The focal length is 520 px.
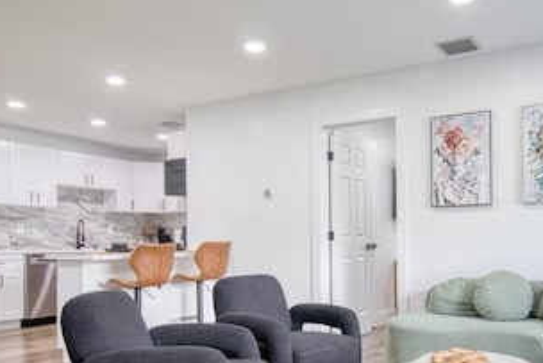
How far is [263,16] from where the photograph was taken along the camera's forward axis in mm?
3868

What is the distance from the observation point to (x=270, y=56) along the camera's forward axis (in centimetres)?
463

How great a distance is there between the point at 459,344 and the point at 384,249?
3208 mm

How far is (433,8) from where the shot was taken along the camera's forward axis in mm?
3602

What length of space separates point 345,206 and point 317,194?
449mm

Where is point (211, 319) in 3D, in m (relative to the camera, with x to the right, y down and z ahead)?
(-0.60, 1.43, 5.37)

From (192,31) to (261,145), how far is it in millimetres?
1782

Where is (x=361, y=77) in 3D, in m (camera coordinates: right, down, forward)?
(0.88, -0.96, 5.10)

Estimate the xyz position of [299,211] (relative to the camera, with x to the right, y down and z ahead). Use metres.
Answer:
(0.30, 0.32, 5.36)

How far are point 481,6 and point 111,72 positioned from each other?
3.24 m

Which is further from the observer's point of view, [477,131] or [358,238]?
[358,238]

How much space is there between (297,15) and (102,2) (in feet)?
4.12

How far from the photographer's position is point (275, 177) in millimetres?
5571

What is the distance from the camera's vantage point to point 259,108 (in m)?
5.79

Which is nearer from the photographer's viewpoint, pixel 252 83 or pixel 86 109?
pixel 252 83

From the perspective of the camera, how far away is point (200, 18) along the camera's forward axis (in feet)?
12.9

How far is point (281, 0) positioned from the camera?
3614 mm

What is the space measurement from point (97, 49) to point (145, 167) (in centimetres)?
433

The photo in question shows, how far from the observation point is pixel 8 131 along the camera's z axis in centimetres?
758

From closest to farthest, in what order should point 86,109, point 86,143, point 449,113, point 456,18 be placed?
point 456,18
point 449,113
point 86,109
point 86,143

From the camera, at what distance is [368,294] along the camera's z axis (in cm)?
582

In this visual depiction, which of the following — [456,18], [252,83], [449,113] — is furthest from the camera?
[252,83]

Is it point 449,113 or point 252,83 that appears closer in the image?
point 449,113
